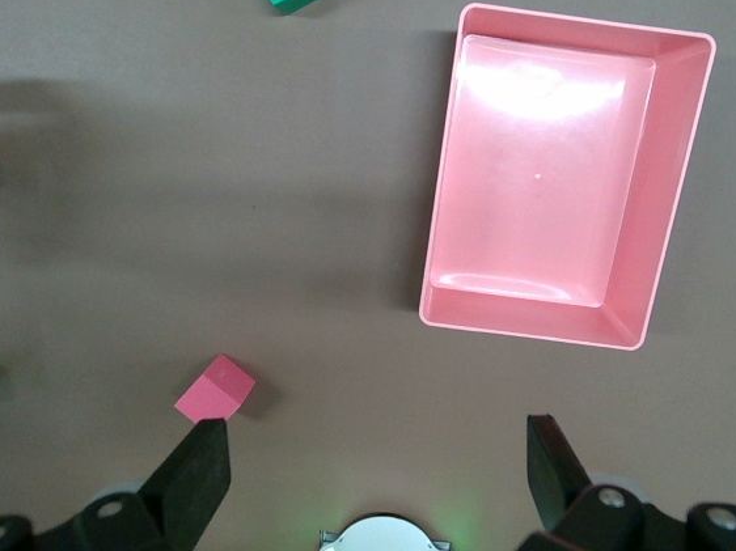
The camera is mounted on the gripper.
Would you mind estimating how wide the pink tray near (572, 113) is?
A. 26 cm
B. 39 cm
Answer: A
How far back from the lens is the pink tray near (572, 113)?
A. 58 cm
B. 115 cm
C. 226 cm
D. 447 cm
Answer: A
